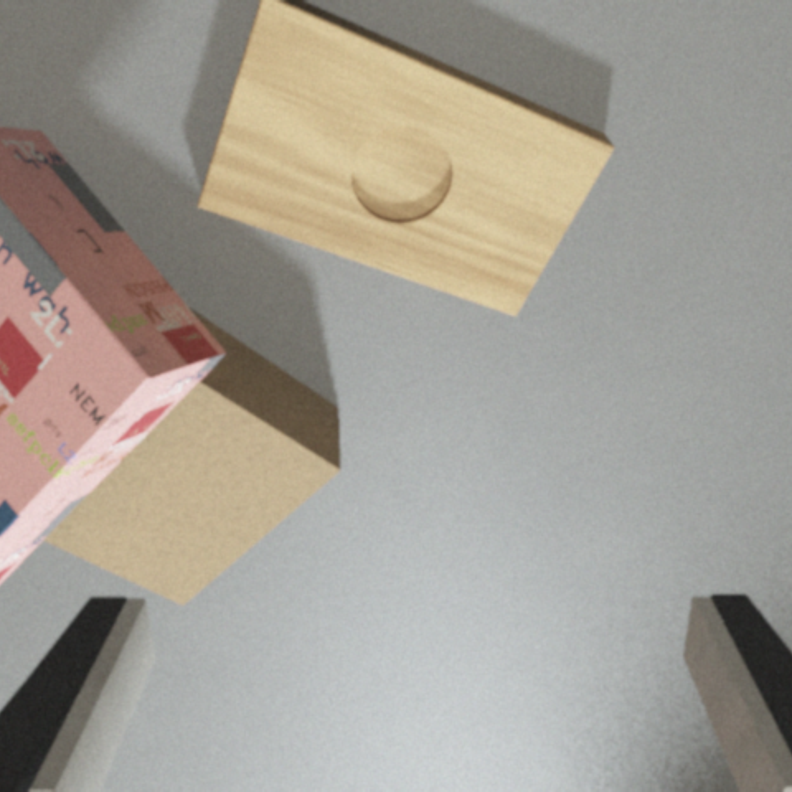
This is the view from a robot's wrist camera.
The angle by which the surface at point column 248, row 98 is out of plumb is 90 degrees.
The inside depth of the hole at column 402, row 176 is 0.3 cm.
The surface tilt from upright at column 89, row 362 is 57 degrees.
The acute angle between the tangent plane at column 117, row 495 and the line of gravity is 90 degrees.
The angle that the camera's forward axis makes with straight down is 38 degrees.
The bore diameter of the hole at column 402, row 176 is 3.1 cm.
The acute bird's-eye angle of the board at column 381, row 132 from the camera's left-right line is 23 degrees.
